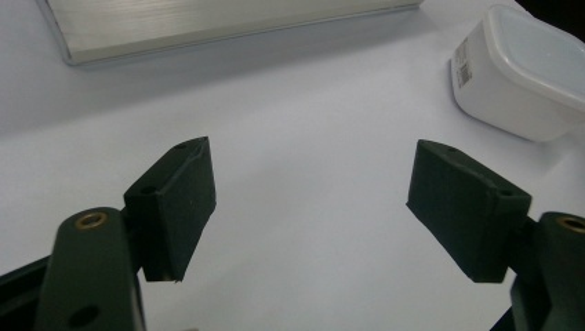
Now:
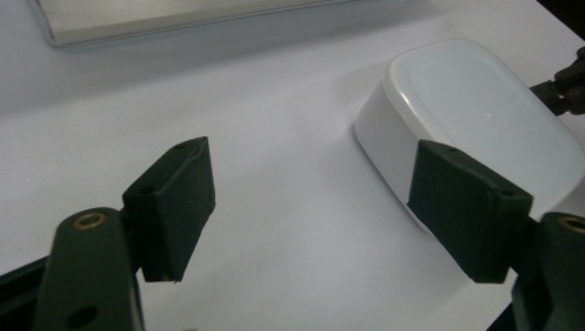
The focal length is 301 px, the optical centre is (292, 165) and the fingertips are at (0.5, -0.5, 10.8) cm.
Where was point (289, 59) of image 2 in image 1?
[292, 75]
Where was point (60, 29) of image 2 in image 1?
[76, 49]
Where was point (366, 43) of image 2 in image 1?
[365, 57]
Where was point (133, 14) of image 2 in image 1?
[145, 34]
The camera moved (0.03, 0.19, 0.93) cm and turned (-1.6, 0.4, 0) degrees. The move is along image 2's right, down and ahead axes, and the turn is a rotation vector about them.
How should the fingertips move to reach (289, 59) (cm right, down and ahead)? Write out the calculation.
Same point in image 1: (292, 75)
Lens distortion: small
With the camera's turn undone = (292, 75) rotated by (1.6, -0.4, 0) degrees = (290, 66)
Disparity in y = 66 - 59 = 7 px, too small to triangulate
Depth by eye ≈ 25.4 cm
Right of the camera = (x - centre x) × depth / focal length = (289 - 292) × 25.4 / 301 = -0.3 cm
Down from the camera = (y - centre y) × depth / focal length = (59 - 165) × 25.4 / 301 = -8.9 cm
From the fingertips = (right, down, depth) - fingertips = (-0.3, -8.9, 25.4) - (0.5, -0.5, 10.8) = (-0.8, -8.4, 14.6) cm
Between the fingers? no
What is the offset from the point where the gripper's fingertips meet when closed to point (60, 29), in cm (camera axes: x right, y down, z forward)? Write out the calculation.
Same point in image 1: (76, 49)
Lens distortion: small, but the point shifts too little to triangulate reliably
Depth by eye ≈ 19.2 cm
Right of the camera ≈ -15.0 cm
Down from the camera ≈ -8.8 cm
From the fingertips = (right, down, depth) - fingertips = (-15.0, -8.8, 19.2) - (0.5, -0.5, 10.8) = (-15.5, -8.3, 8.4) cm
Between the fingers? no
